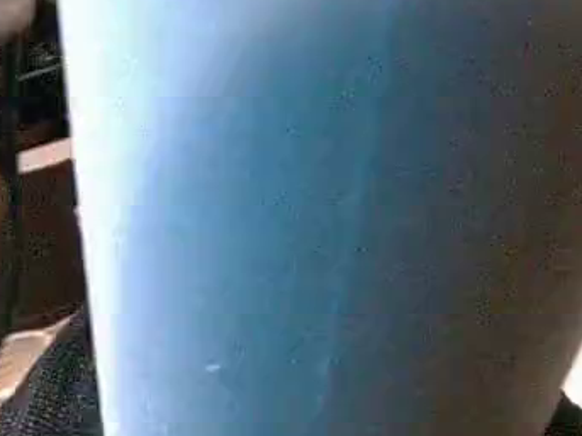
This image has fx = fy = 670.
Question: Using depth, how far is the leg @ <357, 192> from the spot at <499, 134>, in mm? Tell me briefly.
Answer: Approximately 9 mm.

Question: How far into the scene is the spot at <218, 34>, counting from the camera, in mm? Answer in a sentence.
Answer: It's roughly 42 mm from the lens.

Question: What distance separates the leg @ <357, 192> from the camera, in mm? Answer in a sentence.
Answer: It's 45 mm away.

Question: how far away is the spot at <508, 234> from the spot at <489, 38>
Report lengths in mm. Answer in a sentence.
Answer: The distance is about 14 mm.

